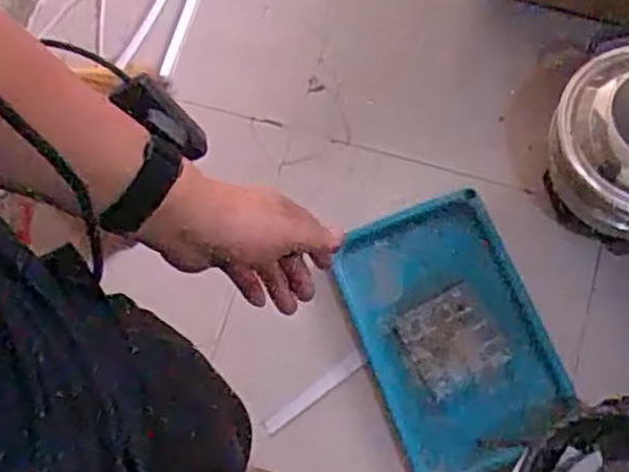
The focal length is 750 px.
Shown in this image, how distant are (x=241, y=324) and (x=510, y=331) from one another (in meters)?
0.440

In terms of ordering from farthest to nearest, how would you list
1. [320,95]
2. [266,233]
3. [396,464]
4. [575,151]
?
[320,95], [396,464], [575,151], [266,233]

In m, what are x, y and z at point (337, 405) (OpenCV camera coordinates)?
(0.037, 0.276, 1.229)

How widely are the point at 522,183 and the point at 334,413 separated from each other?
510 mm

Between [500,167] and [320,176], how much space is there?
1.126ft

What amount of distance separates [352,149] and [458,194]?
0.742 ft

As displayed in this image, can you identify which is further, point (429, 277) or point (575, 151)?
point (429, 277)

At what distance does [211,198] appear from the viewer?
1.696ft

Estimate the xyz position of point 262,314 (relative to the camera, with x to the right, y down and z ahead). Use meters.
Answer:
(-0.085, 0.128, 1.247)

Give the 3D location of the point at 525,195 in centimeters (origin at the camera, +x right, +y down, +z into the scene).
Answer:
(37.2, -7.1, 129.8)

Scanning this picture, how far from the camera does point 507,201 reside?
4.360ft

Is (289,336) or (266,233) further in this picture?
(289,336)

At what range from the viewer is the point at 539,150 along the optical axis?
4.112 feet

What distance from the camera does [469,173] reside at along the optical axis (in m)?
1.358

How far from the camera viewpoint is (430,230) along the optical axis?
1281 mm

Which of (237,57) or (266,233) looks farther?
(237,57)

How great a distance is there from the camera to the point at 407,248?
4.193 feet

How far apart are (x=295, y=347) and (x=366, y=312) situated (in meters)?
0.133

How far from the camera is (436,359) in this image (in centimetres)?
122.7

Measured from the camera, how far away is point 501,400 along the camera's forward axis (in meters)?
1.184

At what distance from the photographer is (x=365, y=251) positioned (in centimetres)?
129.0

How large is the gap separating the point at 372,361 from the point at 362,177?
361 mm

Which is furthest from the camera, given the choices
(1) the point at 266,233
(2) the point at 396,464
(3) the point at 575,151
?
(2) the point at 396,464
